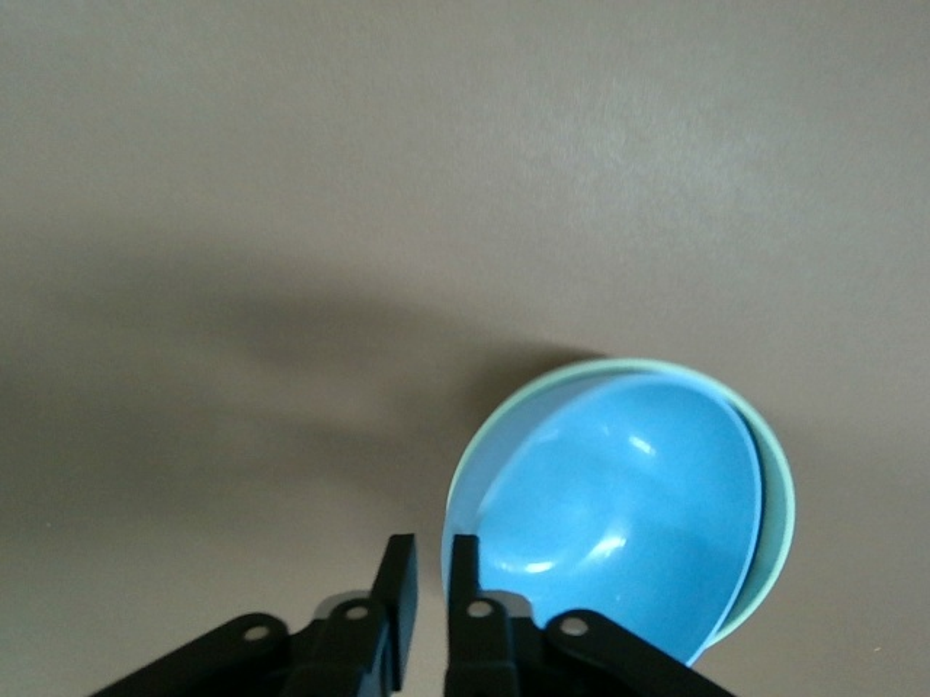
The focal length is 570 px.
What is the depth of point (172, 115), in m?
0.232
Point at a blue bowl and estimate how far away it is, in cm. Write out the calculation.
Location: (608, 490)
Edge pixels: (463, 460), (756, 538)
Size in pixels = √((756 - 463)² + (538 - 460)²) = 303 px
Physical size ≈ 11.3 cm
Distance = focal length · physical size / size in pixels = 570 · 11.3 / 303 = 21.3 cm
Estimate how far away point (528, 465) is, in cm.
21.4
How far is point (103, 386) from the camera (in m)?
0.259
